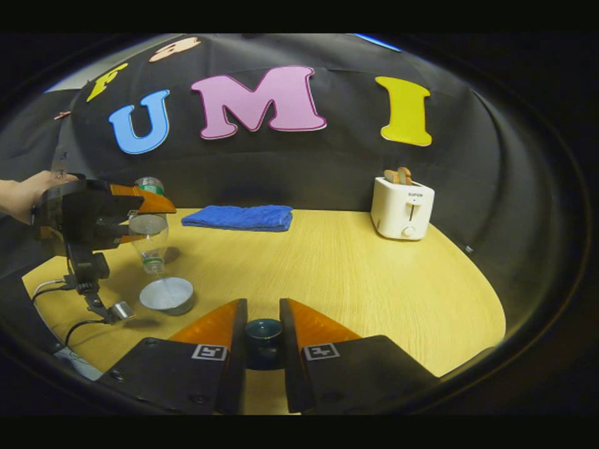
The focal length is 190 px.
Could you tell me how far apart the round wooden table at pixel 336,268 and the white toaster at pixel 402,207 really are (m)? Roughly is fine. 0.25 m
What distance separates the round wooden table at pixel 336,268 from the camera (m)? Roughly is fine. 0.34 m
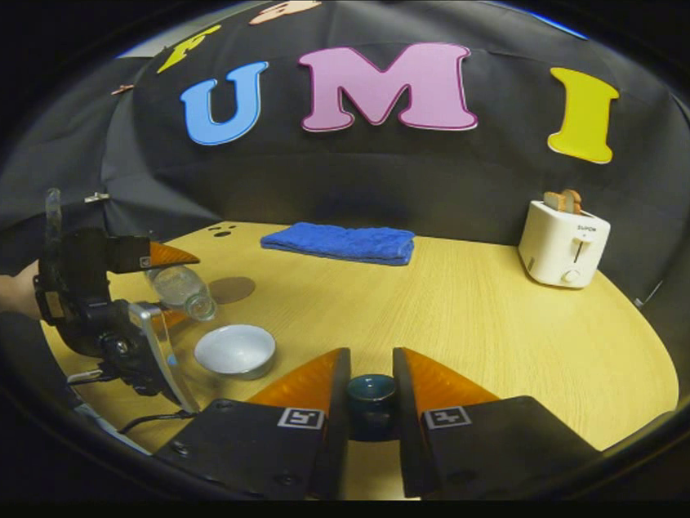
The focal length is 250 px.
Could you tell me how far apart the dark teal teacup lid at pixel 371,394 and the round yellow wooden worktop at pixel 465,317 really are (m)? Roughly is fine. 0.25 m
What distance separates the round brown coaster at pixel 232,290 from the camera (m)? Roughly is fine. 0.40 m
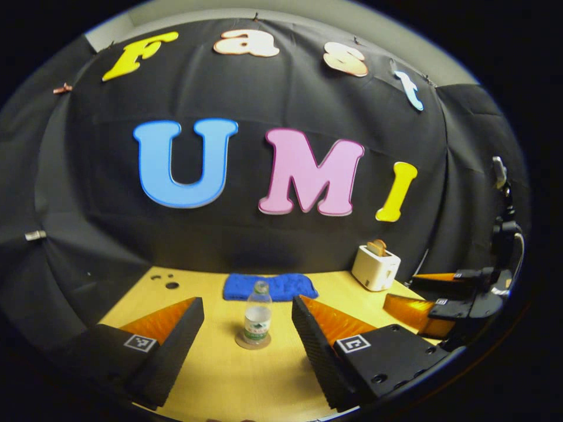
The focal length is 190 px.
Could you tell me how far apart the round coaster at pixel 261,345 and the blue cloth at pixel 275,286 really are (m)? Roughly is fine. 0.27 m
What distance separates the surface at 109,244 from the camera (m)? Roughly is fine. 0.49 m
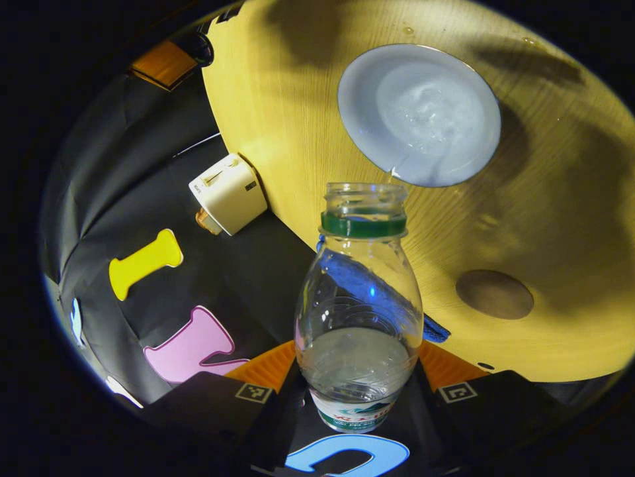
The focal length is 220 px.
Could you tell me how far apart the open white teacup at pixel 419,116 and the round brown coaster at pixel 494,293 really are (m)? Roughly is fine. 0.24 m
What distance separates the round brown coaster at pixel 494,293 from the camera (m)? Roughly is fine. 0.18 m
